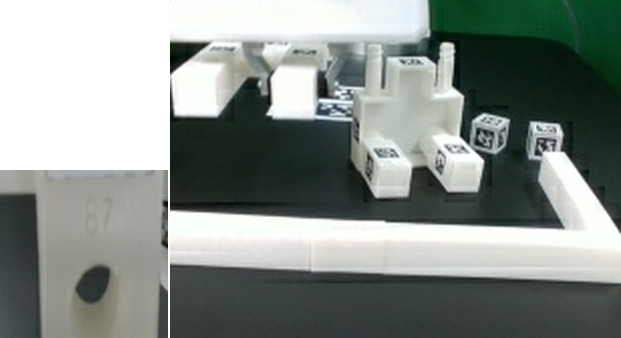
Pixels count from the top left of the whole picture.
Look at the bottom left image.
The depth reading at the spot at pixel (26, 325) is 16.7 cm.
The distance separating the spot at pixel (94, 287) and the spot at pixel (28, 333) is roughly 5.9 cm.
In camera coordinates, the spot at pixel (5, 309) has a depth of 16.4 cm.
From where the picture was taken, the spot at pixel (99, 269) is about 16.6 cm away.
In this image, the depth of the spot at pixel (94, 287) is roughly 16.7 cm.
